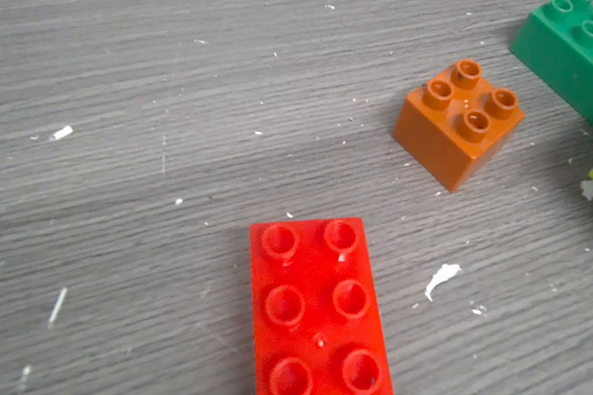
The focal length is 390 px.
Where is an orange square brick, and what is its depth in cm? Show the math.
Location: (457, 120)
Endpoints: (418, 159), (490, 84)
Size in the image = √((490 - 418)² + (159 - 84)²) = 104 px
Actual size ≈ 3.6 cm
Depth = focal length × actual size / size in the image = 390 × 3.6 / 104 = 13.5 cm
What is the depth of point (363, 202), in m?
0.134
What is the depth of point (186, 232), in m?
0.119
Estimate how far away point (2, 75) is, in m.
0.134
